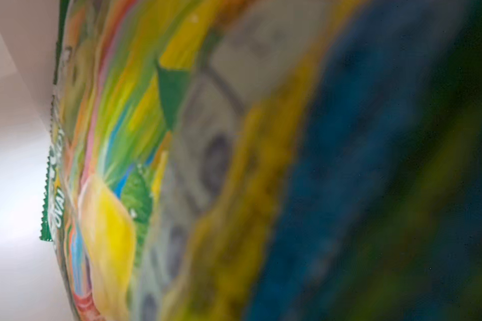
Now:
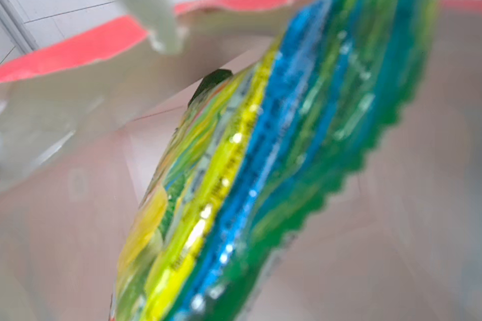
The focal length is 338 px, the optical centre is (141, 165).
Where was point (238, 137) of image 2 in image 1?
moved
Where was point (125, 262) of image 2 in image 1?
moved
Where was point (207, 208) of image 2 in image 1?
moved
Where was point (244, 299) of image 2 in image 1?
moved
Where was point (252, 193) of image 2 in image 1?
moved
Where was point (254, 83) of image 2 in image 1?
moved
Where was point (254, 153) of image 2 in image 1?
moved
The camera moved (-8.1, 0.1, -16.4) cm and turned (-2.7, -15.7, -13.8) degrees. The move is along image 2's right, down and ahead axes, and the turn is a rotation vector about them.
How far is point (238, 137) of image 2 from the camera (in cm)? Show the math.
Match in image 1: it moved, so can't triangulate
Depth by eye ≈ 6.1 cm
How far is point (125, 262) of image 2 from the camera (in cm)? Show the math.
Match in image 1: it moved, so can't triangulate
Depth by eye ≈ 7.9 cm
